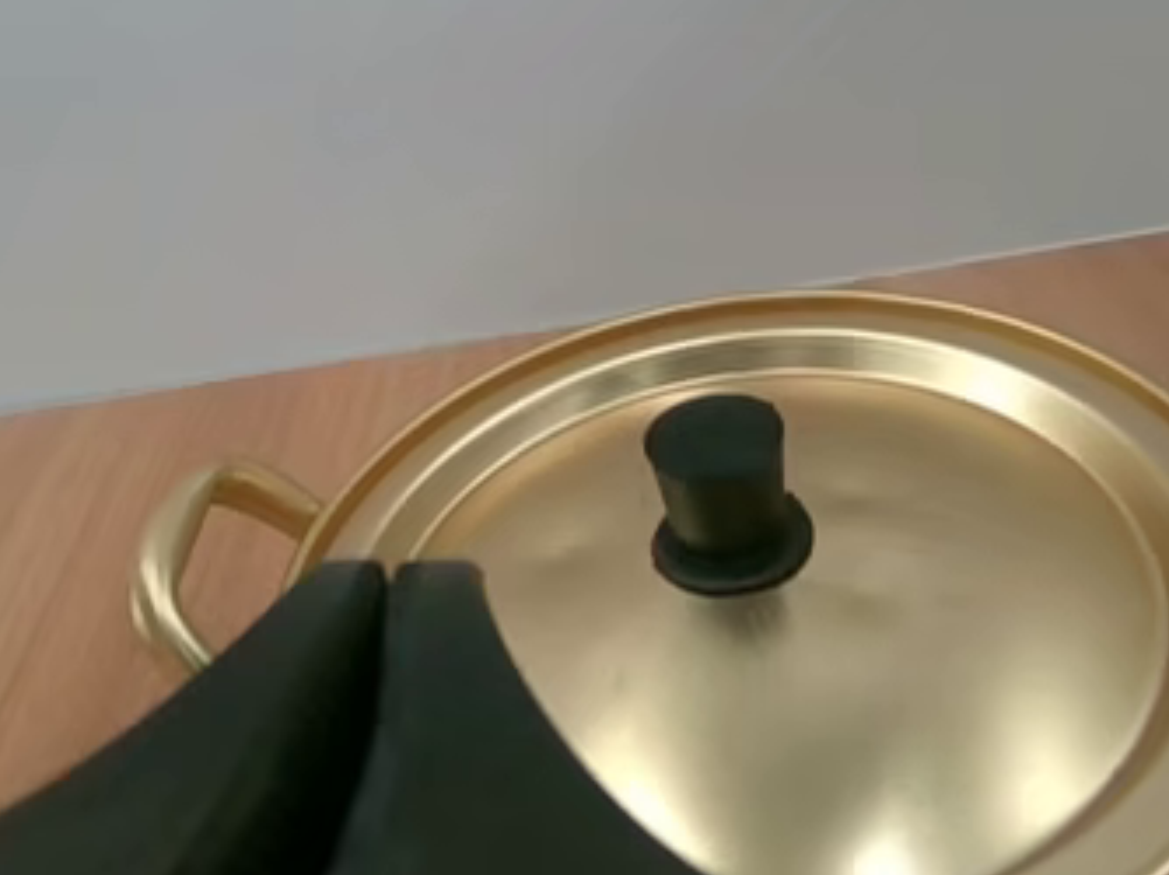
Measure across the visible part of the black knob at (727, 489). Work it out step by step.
Physical size: about 3.2 cm
Edges: (721, 395), (735, 594)
Apparent size = sqrt((735 - 721)^2 + (594 - 395)^2) = 199 px
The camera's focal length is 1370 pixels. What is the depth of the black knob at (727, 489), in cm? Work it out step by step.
Depth = focal length * physical size / apparent size = 1370 * 3.2 / 199 = 22.0 cm
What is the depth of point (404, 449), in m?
0.273
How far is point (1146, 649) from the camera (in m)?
0.202
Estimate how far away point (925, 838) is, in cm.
17.9
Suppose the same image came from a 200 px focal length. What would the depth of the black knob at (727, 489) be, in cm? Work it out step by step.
Depth = focal length * physical size / apparent size = 200 * 3.2 / 199 = 3.2 cm
